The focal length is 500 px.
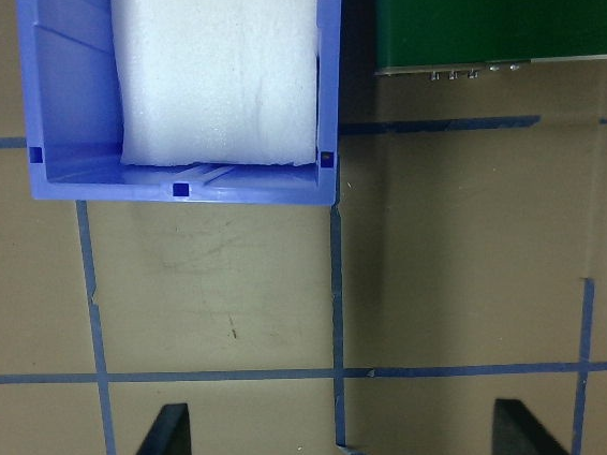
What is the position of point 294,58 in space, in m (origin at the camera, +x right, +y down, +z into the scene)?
(-0.007, -0.138, 0.408)

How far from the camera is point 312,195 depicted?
31.9cm

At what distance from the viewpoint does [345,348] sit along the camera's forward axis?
49.1 centimetres

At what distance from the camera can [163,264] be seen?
47.9 centimetres

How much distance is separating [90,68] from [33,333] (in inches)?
10.94

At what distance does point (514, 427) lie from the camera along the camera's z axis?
5.12 inches

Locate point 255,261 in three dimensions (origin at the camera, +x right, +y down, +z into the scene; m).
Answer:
(-0.046, 0.032, 0.476)

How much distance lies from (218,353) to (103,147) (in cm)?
22.5

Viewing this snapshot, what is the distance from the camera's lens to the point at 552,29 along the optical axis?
0.364 metres

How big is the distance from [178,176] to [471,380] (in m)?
0.344

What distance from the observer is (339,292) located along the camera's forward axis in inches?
18.91

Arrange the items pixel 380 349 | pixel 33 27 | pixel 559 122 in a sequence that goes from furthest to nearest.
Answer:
pixel 380 349
pixel 559 122
pixel 33 27

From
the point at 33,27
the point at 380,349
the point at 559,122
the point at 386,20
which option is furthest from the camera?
the point at 380,349

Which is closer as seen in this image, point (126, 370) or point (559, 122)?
point (559, 122)

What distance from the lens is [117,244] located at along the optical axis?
47.6 centimetres

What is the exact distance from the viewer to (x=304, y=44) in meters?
0.406

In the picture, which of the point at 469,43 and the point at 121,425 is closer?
the point at 469,43

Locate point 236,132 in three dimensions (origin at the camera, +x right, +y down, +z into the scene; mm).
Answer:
(-56, -80, 420)

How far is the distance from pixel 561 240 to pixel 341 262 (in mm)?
206

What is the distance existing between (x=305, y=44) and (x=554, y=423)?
44.0 centimetres

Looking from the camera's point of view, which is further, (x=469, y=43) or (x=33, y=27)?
(x=469, y=43)

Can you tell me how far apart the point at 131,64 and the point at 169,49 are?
1.36 inches

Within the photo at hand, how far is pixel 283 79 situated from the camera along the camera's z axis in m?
0.411
